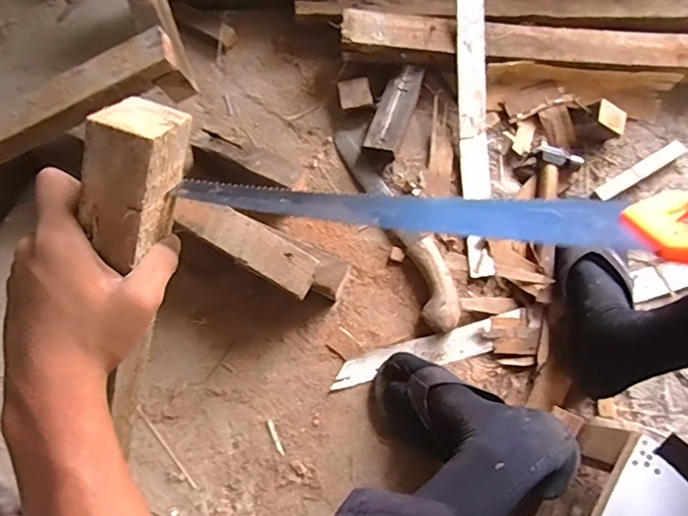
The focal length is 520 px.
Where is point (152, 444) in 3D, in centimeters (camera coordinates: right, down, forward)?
(-26.2, 25.5, 70.2)

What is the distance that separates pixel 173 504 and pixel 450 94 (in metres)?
0.716

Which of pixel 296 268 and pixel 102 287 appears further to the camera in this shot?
pixel 296 268

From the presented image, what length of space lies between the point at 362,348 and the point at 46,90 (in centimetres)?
55.9

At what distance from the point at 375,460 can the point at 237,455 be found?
184 millimetres

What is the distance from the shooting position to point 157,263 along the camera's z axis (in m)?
0.312

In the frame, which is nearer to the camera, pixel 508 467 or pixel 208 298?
pixel 508 467

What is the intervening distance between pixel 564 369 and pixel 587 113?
401 mm

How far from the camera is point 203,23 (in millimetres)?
878

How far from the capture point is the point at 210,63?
2.872 ft

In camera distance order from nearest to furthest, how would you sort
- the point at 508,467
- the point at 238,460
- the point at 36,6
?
the point at 508,467, the point at 238,460, the point at 36,6

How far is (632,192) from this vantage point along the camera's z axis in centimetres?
82.9

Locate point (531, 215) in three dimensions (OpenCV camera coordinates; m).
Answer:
(0.128, -0.029, 0.356)

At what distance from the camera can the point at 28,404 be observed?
27.4 cm

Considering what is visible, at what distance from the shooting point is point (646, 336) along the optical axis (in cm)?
62.9

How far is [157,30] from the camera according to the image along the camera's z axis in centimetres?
68.0

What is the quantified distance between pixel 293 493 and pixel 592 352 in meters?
0.435

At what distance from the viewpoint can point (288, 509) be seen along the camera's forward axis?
0.674 metres

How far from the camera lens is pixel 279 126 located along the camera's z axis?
2.747ft

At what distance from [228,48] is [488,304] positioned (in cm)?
59.9

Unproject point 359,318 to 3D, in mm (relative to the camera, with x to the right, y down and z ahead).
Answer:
(22, 87, 743)

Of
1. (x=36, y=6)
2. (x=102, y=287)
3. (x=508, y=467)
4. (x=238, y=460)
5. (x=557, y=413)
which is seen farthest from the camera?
(x=36, y=6)

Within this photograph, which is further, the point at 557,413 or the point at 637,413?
the point at 637,413
